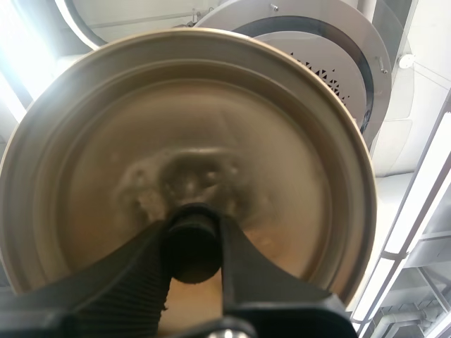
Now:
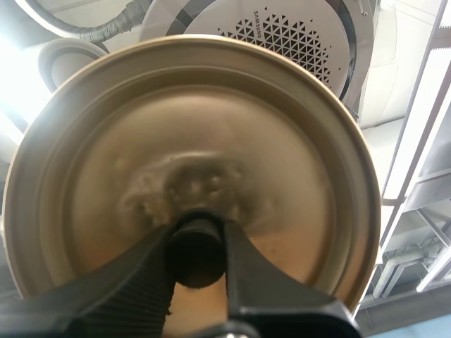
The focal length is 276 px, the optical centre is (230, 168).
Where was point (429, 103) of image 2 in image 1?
[440, 162]
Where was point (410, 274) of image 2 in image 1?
[404, 335]
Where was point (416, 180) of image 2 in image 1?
[420, 237]
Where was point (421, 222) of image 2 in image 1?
[420, 281]
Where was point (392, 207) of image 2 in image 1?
[393, 261]
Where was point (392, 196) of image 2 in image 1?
[394, 250]
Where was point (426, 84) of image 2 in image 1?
[438, 144]
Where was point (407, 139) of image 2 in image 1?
[414, 195]
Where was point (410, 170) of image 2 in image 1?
[414, 225]
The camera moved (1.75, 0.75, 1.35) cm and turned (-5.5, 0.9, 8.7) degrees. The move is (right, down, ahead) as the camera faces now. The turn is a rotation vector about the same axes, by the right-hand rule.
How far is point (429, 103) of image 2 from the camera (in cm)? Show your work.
Same point in image 1: (440, 162)
Lens distortion: small
With the camera's turn undone = (440, 162) rotated by (5.5, -0.9, -8.7) degrees = (430, 104)
Parallax in x = 430 − 429 = 1 px, too small to triangulate
Depth by eye ≈ 139.1 cm
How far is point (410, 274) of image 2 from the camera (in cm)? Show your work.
Same point in image 1: (404, 335)
Lens distortion: small
With the camera's turn undone = (404, 335) rotated by (5.5, -0.9, -8.7) degrees = (410, 274)
Parallax in x = 410 − 410 = 0 px, too small to triangulate
Depth by eye ≈ 402.2 cm
